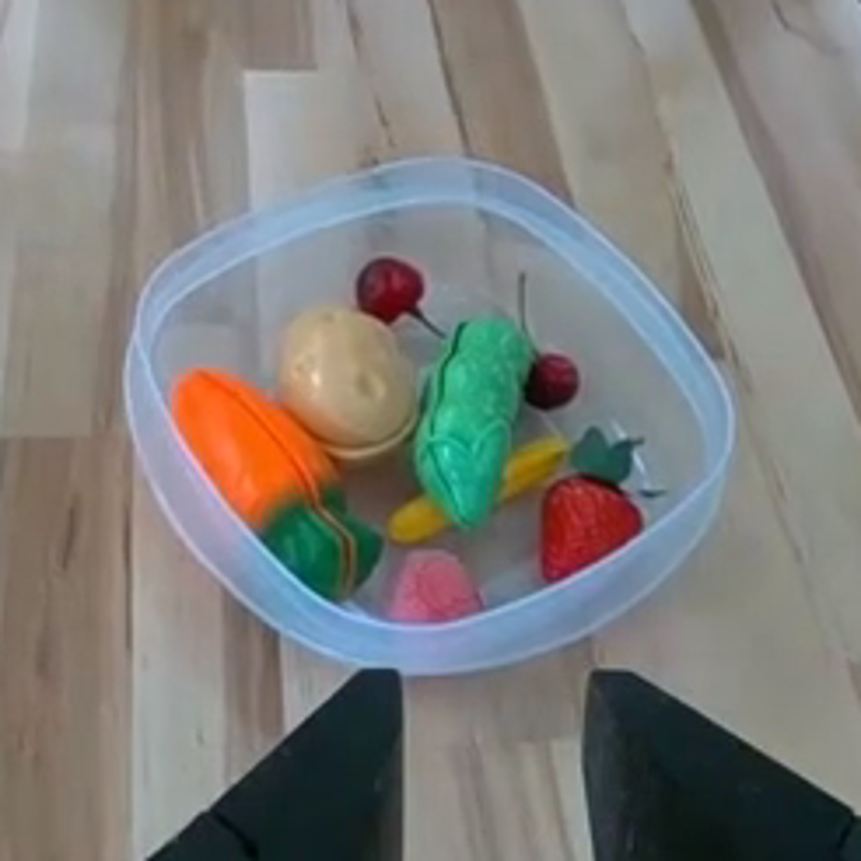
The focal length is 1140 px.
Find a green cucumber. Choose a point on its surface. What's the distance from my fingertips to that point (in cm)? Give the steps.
Where the fingertips would meet: at (517, 732), depth ≈ 11.0 cm
Green cucumber: at (474, 411), depth ≈ 35.0 cm
Forward = object depth − fingertip depth = 35.0 − 11.0 = 24.0 cm
Right of the fingertips ≈ 0.9 cm
Down from the fingertips ≈ -5.7 cm
Distance = √(forward² + right² + down²) = √(24.0² + 0.9² + (-5.7)²) = 24.7 cm
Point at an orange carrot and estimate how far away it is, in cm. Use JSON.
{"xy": [236, 446], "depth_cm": 33.5}
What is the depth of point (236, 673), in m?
0.343
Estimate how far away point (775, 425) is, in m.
0.425
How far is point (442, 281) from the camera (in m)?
0.440
